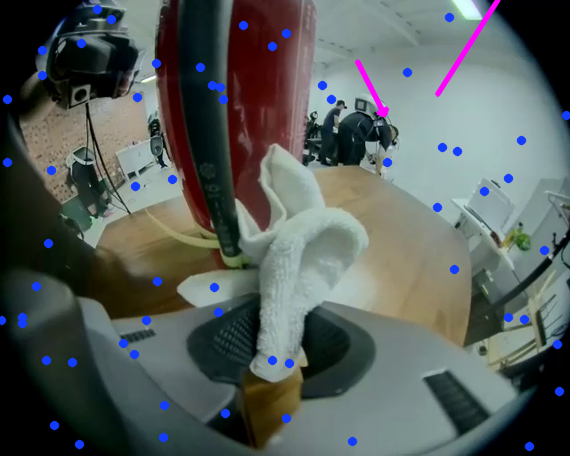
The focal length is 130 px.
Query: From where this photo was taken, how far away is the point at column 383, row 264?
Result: 189 millimeters
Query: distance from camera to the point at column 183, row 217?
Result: 246 millimeters
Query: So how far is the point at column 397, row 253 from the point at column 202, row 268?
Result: 333 millimeters
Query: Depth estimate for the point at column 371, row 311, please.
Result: 136 millimeters
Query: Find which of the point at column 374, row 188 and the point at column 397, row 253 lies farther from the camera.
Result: the point at column 374, row 188
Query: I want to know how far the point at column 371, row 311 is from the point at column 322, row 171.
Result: 459 millimeters
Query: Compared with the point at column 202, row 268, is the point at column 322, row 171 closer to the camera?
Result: no
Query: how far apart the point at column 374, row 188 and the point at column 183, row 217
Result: 572 millimeters
